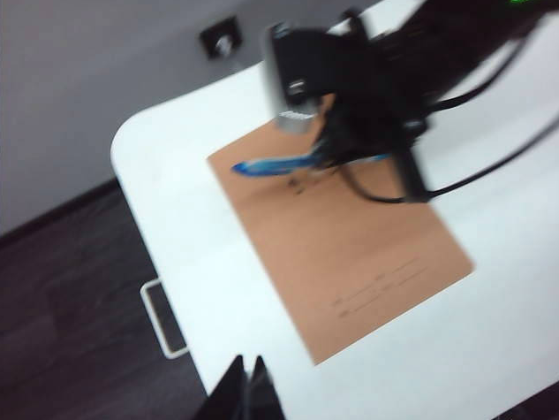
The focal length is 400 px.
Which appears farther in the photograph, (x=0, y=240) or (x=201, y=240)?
(x=0, y=240)

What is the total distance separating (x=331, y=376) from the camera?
375 mm

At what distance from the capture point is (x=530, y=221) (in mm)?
391

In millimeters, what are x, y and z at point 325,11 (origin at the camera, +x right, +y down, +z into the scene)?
(110, -476, 963)

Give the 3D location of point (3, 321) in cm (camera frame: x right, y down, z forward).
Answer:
(-78.8, 31.9, 116.2)

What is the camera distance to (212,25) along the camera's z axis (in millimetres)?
857

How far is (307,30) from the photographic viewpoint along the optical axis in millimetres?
254

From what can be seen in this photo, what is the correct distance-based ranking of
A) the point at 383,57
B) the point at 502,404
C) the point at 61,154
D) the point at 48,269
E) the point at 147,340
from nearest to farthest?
the point at 383,57 < the point at 502,404 < the point at 61,154 < the point at 147,340 < the point at 48,269

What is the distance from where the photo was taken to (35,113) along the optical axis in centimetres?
85.6

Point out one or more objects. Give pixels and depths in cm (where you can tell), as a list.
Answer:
- wall socket (224, 37): 89.3 cm
- white bracket (162, 317)
- notebook (367, 263): 39.9 cm
- pen (270, 164): 36.0 cm

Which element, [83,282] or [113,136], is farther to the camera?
[83,282]

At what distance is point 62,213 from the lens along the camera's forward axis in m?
1.216

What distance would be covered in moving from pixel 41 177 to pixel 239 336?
34.90 inches

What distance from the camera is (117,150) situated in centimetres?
48.2

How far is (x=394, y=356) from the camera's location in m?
0.372

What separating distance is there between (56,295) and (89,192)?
1.011ft

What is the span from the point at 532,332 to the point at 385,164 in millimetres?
209

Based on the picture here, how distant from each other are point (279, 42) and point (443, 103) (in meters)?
0.127
